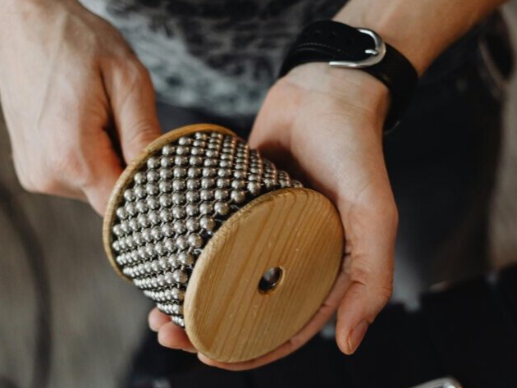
Would the black wristwatch make it through a 0.009 m-wide passage? Write 1 for yes and 0 for no.
0
What's the camera depth reading for the black wristwatch? Answer in metres. A rough figure will do.
0.54 m
